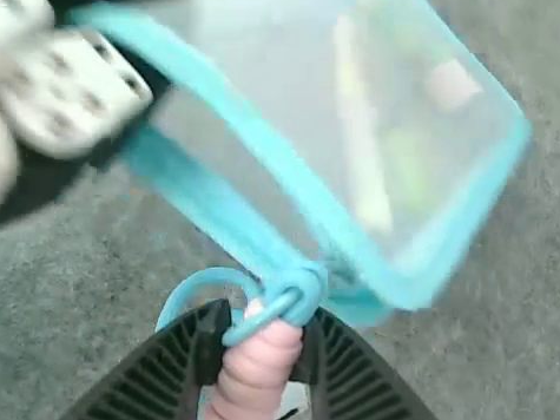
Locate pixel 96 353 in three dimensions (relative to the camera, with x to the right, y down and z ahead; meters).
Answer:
(-0.098, 0.076, 0.283)

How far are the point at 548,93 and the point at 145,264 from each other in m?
0.255

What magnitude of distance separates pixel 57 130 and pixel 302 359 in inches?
2.80

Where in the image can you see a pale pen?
[357, 126]

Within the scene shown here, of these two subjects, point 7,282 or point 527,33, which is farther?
point 527,33

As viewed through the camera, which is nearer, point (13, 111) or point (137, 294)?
point (13, 111)

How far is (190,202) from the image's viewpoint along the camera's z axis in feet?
0.477

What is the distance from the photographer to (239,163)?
0.963ft

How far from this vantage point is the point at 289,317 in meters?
0.117

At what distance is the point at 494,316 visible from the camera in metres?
0.303

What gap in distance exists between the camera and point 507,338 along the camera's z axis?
0.995 ft

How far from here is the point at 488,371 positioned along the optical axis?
0.985ft

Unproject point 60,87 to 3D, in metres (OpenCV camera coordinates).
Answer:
(-0.046, -0.025, 0.114)

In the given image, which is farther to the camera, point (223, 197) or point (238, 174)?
point (238, 174)

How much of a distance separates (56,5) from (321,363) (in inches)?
4.59

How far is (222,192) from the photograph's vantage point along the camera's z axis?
14.5cm

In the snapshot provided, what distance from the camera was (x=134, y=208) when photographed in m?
0.290

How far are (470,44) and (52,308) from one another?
278 mm
